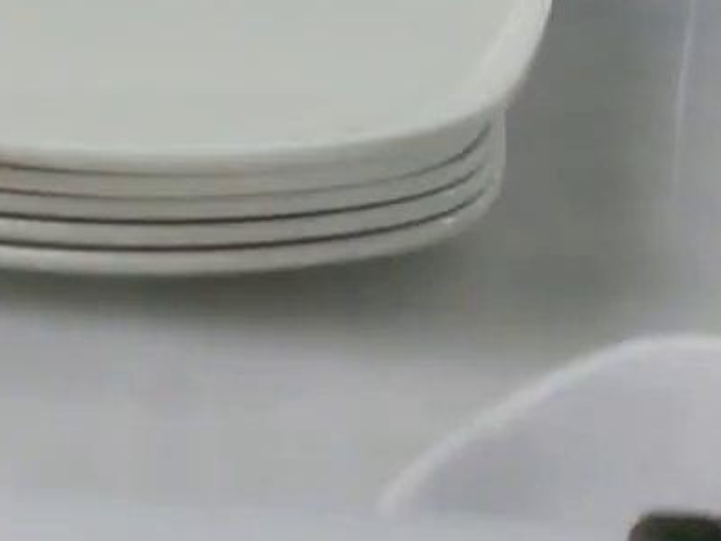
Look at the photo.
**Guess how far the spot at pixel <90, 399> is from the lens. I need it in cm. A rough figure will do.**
38

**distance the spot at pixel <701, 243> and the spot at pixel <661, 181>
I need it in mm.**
33

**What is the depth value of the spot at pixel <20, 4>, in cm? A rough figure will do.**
49

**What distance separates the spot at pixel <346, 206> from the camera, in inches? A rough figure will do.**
15

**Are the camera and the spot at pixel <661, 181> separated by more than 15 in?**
yes

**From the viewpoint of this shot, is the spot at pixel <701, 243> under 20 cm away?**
no

